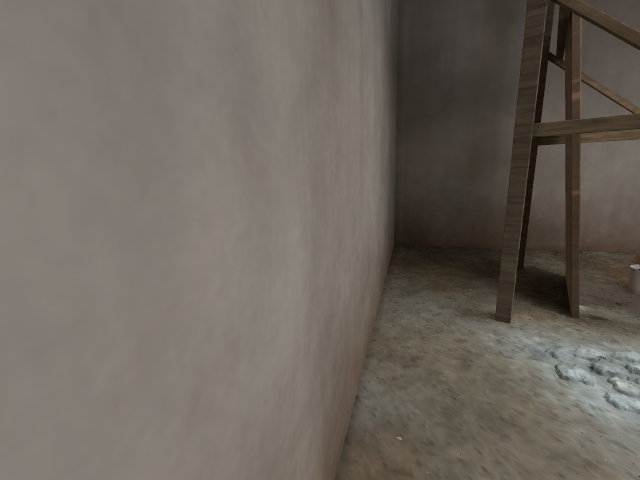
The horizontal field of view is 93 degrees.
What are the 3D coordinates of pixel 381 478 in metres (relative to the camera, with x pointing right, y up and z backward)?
(0.191, -0.740, -0.943)

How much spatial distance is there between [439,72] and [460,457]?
339.3 centimetres

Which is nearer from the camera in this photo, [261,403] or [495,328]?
[261,403]

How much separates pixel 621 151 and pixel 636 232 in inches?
32.30

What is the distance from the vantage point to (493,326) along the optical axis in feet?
5.886

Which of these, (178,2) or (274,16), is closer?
(178,2)

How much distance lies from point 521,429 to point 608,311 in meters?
1.382

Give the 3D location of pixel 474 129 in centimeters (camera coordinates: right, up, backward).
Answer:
(163.3, 116.8, -321.1)

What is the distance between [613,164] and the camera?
294.2 cm

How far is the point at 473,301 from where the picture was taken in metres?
2.123

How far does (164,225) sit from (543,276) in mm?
3044

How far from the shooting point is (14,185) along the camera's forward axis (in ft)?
0.539

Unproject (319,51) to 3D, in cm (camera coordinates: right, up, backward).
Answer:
(-0.1, 41.4, -66.6)

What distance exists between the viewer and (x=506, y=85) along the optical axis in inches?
119.85

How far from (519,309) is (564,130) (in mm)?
1114

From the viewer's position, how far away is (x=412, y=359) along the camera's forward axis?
59.74 inches

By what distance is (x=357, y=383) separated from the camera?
1320mm

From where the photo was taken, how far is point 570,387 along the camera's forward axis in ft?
4.250

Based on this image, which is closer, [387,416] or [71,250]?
[71,250]

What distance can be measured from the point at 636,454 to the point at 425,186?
2.820m

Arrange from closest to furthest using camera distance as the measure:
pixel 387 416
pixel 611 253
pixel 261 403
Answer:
pixel 261 403 < pixel 387 416 < pixel 611 253

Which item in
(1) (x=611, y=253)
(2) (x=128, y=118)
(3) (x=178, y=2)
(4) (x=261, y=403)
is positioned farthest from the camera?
(1) (x=611, y=253)

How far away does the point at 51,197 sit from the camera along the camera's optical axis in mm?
181
